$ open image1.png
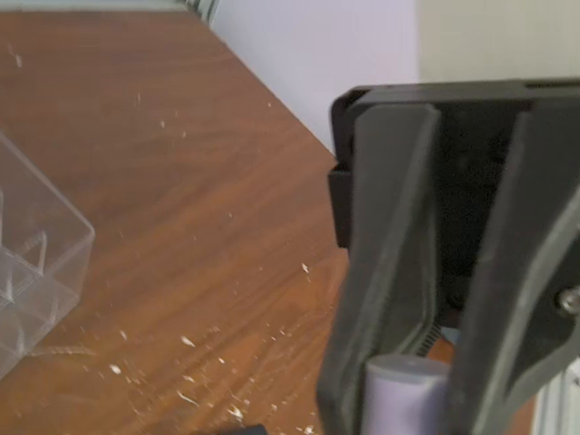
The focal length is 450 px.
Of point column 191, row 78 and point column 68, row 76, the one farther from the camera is point column 191, row 78.
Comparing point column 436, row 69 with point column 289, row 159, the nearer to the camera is point column 436, row 69.
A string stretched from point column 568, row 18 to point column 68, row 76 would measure 484 millimetres.
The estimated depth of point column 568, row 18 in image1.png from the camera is 111 millimetres.
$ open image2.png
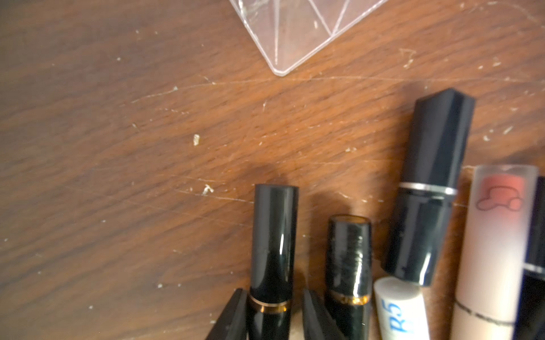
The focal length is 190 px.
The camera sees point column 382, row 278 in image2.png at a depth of 97 millimetres.
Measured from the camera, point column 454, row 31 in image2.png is 92 millimetres away.
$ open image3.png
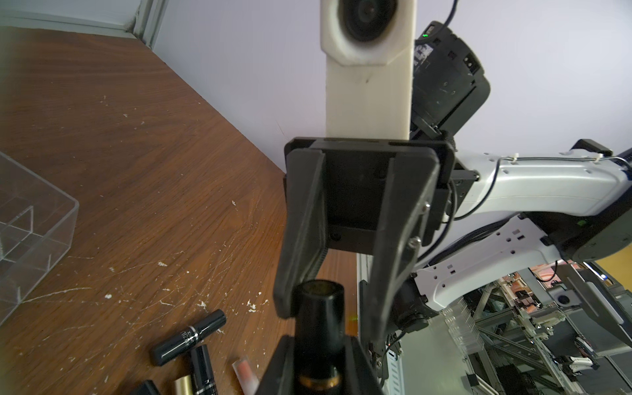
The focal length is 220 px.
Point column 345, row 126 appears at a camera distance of 130 millimetres.
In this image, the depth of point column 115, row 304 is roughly 224 millimetres.
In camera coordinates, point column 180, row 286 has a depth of 274 millimetres.
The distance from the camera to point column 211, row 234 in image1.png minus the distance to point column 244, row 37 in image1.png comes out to -290 millimetres.
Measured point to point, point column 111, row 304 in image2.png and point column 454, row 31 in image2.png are 216 millimetres apart.
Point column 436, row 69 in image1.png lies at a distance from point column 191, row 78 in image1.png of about 520 millimetres.
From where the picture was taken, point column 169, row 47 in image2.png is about 93 millimetres away.
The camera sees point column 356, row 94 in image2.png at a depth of 94 millimetres.
